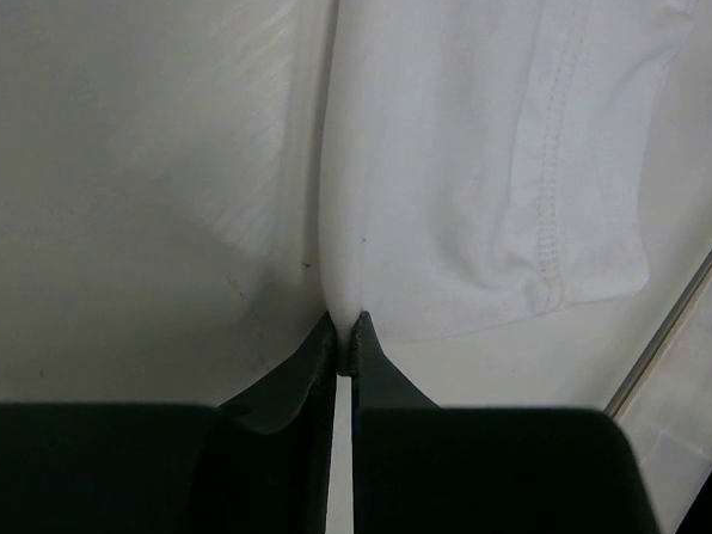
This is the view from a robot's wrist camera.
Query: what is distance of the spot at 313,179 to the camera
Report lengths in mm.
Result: ~127 mm
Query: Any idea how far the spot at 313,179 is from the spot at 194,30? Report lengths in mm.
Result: ~45 mm
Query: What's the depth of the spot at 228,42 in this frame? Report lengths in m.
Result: ~0.103 m
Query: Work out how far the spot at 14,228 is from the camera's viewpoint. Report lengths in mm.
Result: ~92 mm
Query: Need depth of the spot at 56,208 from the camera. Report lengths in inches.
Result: ~3.7 in
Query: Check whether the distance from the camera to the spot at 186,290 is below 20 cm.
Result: yes
